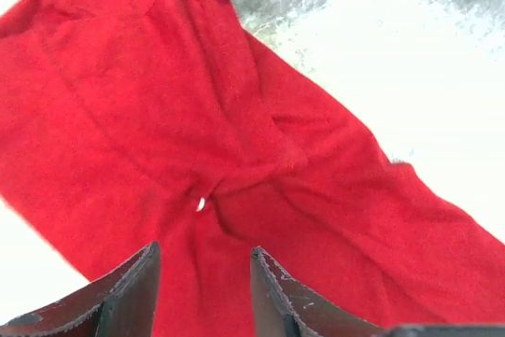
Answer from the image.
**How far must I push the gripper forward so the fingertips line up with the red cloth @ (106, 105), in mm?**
174 mm

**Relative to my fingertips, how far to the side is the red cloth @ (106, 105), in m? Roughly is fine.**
left by 0.09 m

